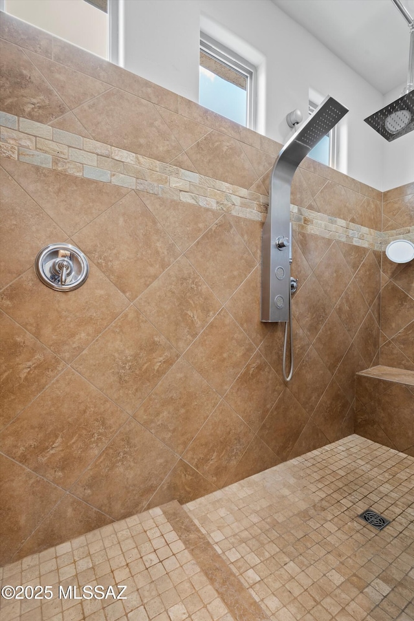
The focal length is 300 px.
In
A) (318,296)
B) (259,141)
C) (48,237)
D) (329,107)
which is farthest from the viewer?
(318,296)

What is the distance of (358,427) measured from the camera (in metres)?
2.47

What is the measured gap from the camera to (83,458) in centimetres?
130

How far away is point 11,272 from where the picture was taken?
1148mm

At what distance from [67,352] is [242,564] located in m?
1.12

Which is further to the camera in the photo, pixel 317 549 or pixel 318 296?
pixel 318 296

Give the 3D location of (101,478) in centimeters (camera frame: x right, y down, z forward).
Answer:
(-47, 75, 133)

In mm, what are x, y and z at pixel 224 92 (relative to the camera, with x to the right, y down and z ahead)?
(109, -1386, 1906)

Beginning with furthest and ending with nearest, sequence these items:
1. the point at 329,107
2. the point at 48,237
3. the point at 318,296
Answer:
the point at 318,296 > the point at 329,107 > the point at 48,237

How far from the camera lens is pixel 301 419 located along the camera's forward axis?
2.08 m

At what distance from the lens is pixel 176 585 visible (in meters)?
1.06

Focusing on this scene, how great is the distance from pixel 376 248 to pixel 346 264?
51cm

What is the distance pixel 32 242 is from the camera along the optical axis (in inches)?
46.5

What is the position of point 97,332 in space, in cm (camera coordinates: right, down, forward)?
(-48, 10, 132)

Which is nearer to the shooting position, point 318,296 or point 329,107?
point 329,107

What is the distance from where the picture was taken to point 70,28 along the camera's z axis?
1395 millimetres

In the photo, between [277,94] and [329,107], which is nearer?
[329,107]

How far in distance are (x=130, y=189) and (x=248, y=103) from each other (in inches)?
47.7

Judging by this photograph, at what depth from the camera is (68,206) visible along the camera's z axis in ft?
4.10

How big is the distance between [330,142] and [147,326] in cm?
229

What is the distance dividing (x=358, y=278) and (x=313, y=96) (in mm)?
1464

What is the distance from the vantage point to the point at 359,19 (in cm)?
209

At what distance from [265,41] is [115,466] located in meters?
2.65
